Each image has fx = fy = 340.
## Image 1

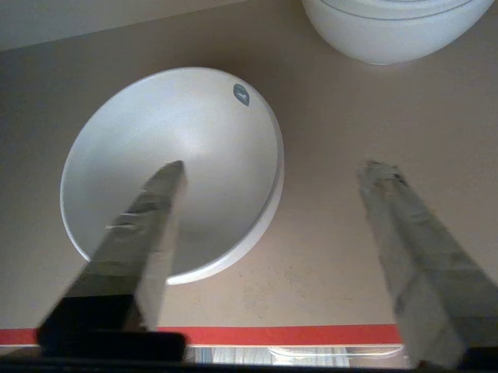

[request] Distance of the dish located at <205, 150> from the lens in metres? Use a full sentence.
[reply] Along the camera's viewing axis, the dish located at <205, 150> is 0.207 m out.
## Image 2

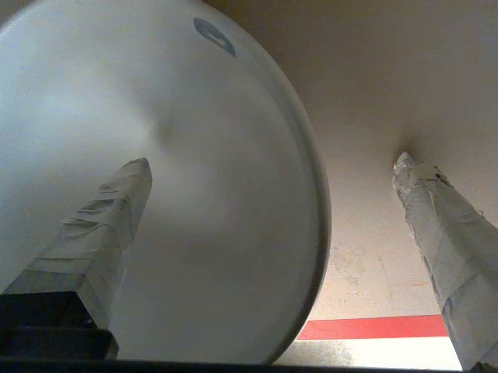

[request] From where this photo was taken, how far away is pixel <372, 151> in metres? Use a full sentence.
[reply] Pixel <372, 151> lies at roughly 0.130 m from the camera.
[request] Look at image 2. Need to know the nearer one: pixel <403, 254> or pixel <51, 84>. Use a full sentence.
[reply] Between pixel <403, 254> and pixel <51, 84>, the one more in the foreground is pixel <51, 84>.
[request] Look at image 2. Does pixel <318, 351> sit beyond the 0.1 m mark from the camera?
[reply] yes
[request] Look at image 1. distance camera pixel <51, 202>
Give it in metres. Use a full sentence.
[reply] Relative to the camera, pixel <51, 202> sits at a depth of 0.253 m.
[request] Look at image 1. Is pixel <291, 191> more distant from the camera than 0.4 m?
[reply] no
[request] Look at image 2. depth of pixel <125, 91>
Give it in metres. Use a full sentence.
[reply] The estimated depth of pixel <125, 91> from the camera is 0.118 m.
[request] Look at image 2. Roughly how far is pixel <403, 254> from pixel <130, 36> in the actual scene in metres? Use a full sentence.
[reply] The real-world distance between pixel <403, 254> and pixel <130, 36> is approximately 0.126 m.
